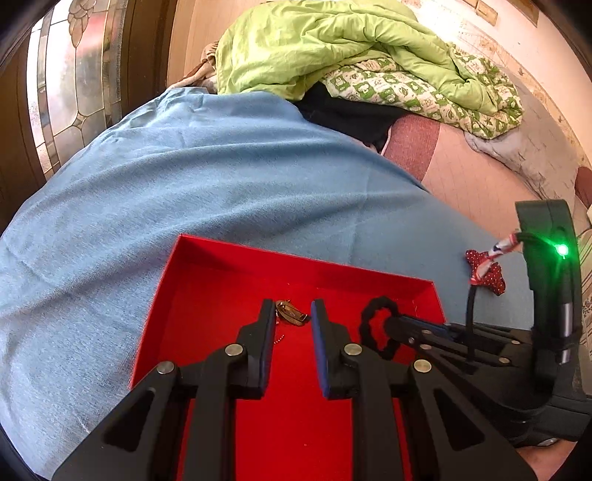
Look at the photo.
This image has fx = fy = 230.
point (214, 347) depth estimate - 0.138 m
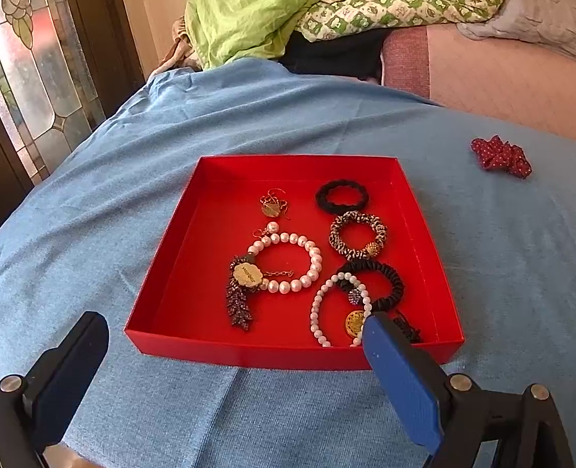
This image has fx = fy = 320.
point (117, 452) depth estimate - 0.164 m
